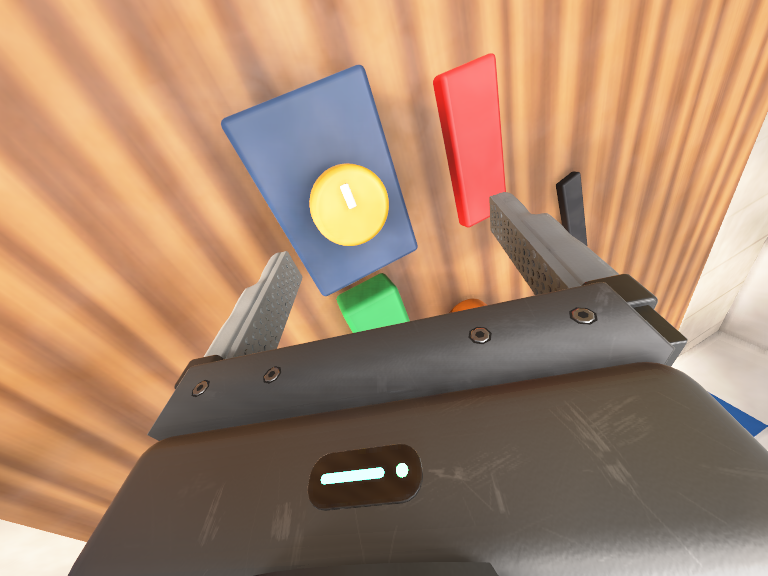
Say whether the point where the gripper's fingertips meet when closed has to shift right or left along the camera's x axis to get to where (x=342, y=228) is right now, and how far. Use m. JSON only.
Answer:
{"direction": "left", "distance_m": 0.027}

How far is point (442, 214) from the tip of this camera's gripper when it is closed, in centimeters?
16.2

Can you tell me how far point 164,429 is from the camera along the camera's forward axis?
0.208 feet

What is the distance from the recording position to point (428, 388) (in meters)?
0.053

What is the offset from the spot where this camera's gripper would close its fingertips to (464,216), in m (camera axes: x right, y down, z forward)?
(0.053, -0.022, 0.034)

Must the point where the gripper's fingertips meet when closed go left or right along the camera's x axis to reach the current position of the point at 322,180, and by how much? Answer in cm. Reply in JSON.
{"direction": "left", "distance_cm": 3.5}

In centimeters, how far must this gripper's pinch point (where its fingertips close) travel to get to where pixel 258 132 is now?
9.6

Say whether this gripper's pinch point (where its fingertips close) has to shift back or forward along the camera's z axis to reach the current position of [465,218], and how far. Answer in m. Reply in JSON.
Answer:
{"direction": "forward", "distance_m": 0.034}

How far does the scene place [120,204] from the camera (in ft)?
0.632

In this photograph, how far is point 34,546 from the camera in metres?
1.272

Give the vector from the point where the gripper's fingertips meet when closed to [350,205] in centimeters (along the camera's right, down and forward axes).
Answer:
(-2.1, -2.2, 0.7)

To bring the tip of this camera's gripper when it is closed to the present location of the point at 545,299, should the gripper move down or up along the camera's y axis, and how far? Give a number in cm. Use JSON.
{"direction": "down", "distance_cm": 2.9}

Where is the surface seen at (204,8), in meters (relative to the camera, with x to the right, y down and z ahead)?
(-0.110, -0.171, 0.166)

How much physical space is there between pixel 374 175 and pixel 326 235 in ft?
0.148

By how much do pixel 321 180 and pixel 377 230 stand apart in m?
0.044

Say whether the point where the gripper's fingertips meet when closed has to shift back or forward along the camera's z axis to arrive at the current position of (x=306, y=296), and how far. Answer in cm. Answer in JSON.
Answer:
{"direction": "forward", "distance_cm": 12.6}

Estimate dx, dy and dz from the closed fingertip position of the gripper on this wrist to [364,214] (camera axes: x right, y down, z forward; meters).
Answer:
(-0.013, -0.018, 0.014)

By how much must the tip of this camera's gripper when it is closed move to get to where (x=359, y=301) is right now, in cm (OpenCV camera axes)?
(-2.5, 3.9, 11.1)

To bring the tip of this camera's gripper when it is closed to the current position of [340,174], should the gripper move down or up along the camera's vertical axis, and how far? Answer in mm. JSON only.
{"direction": "up", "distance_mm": 36}

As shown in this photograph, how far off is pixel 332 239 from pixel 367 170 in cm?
4.5
